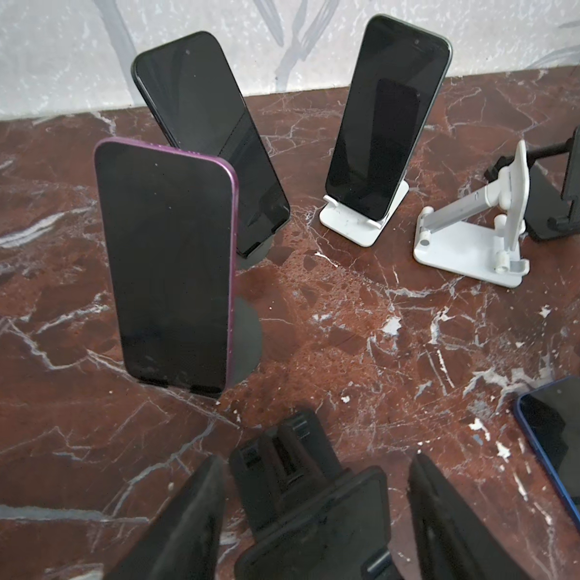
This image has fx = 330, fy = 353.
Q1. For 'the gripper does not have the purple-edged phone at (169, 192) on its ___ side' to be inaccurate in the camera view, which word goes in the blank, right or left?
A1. left

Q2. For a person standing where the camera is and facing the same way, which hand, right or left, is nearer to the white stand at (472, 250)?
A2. right

